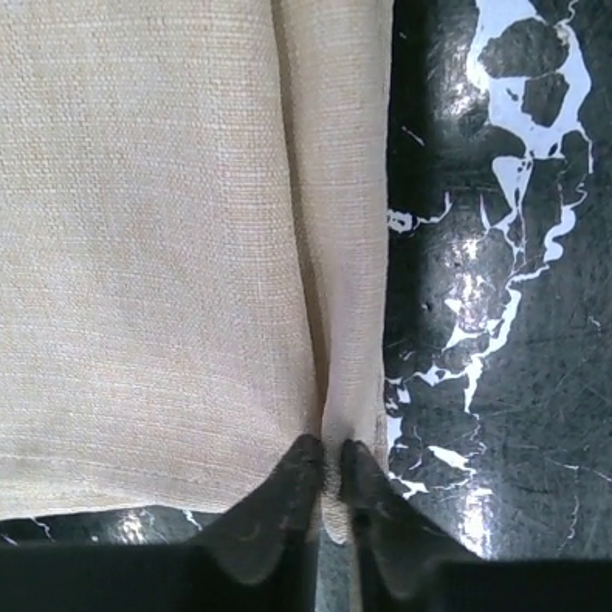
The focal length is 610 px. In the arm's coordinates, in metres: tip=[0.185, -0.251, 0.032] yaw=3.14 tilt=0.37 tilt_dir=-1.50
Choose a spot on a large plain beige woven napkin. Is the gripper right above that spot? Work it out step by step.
Large plain beige woven napkin: pixel (115, 205)
Where the gripper would land: (335, 450)
Offset right in the image ≈ -0.051 m
Offset up in the image ≈ 0.057 m
Image right, in the arm's axes = (cos(yaw), sin(yaw)) = (cos(3.14), sin(3.14)) = (-1.000, 0.002)
Image up, in the arm's axes = (-sin(yaw), cos(yaw)) = (-0.002, -1.000)
Move = offset right * image right + offset up * image up = -0.051 * (-1.000, 0.002) + 0.057 * (-0.002, -1.000) = (0.051, -0.057) m
Goal = tip + move = (0.185, -0.251) + (0.051, -0.057) = (0.236, -0.308) m
Length of the move = sqrt(0.051^2 + (-0.057)^2) = 0.076 m
Lined up (within 0.02 m)? 0.076 >= 0.02, so no
